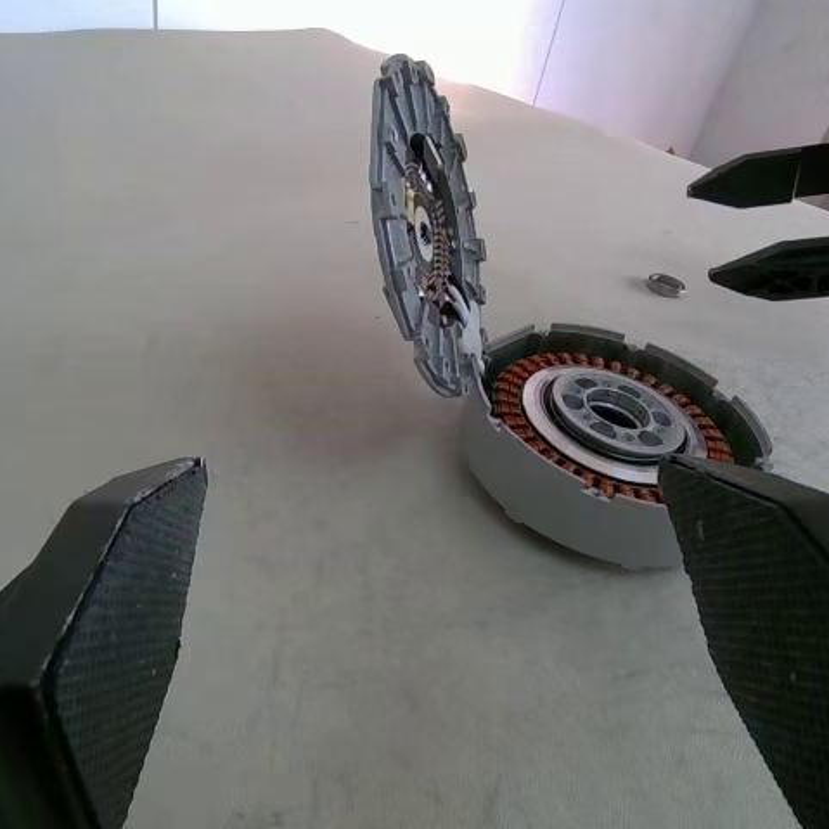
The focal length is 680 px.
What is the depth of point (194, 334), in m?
0.261
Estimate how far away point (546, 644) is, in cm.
17.5
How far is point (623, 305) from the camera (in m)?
0.344
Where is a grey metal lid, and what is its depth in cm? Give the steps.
Pixel: (421, 198)
Endpoints: (403, 56), (452, 395)
Size in the image = √((452 − 403)² + (395 − 56)²) = 343 px
Physical size ≈ 9.0 cm
Depth = focal length × physical size ÷ size in the image = 680 × 9.0 ÷ 343 = 17.8 cm
